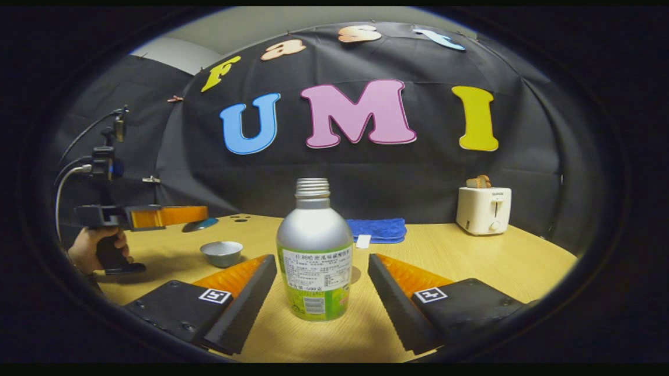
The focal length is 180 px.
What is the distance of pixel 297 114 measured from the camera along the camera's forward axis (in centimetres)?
56.1

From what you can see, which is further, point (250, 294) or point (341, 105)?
point (341, 105)

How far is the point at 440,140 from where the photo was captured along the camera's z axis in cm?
49.9

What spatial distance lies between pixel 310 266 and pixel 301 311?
3.00 inches

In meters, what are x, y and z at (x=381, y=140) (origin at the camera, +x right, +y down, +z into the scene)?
(0.151, -0.172, 0.531)

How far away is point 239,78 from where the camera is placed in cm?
60.4

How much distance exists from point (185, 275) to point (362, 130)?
2.065 feet

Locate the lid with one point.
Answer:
(199,225)

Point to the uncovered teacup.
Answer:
(221, 253)

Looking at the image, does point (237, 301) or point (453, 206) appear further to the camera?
point (453, 206)

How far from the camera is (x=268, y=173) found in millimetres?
636

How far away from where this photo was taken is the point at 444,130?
0.487 m

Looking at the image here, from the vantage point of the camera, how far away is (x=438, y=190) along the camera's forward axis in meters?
0.535

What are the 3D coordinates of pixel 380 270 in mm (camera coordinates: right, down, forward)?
(35, 67, 111)

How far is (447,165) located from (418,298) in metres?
0.592

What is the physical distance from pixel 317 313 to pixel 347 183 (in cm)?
48.7

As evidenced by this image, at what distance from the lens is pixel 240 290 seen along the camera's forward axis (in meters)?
0.075

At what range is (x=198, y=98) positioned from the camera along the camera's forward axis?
20.08 inches
